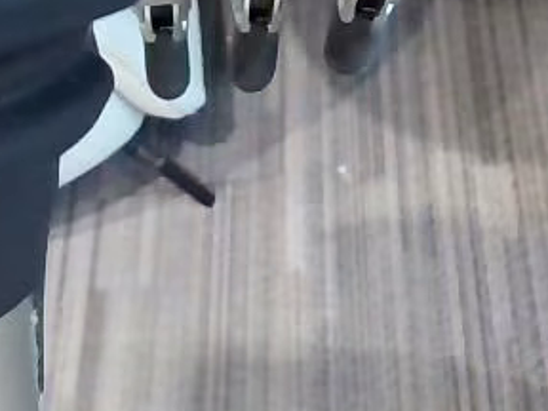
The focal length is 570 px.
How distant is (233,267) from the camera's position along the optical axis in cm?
69.2

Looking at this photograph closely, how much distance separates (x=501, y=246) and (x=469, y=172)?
83 millimetres

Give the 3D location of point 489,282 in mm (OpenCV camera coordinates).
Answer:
(203, 73, 604)

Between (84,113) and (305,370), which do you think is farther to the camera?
(305,370)

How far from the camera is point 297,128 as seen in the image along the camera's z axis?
723 millimetres

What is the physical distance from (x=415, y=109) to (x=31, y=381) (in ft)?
2.140

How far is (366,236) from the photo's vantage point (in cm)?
65.2

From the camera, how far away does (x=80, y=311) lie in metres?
0.744

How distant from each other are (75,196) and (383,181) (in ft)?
1.422

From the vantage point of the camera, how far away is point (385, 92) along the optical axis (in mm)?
700

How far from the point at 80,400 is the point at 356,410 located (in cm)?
33.7

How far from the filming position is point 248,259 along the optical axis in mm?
688

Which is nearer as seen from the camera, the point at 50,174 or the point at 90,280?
the point at 50,174

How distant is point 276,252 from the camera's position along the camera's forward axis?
679mm

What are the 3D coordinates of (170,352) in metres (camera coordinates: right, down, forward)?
(-0.124, 0.176, 0.681)

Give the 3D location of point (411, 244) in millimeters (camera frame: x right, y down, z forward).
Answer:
(139, 40, 636)

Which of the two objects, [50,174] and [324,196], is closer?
[50,174]

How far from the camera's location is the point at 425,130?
0.670 metres

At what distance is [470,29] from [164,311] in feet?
1.569

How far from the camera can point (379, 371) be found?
606mm

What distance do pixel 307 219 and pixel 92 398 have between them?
13.57 inches
